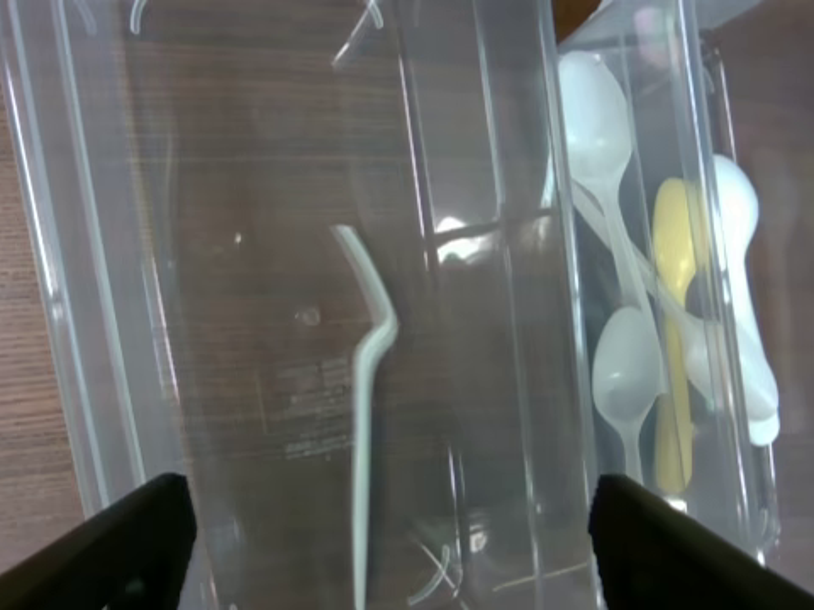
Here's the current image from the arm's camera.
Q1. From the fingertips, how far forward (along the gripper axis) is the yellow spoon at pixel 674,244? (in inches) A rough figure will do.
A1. Approximately 7 in

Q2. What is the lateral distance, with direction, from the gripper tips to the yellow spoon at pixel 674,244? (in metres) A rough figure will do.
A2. Right: 0.14 m

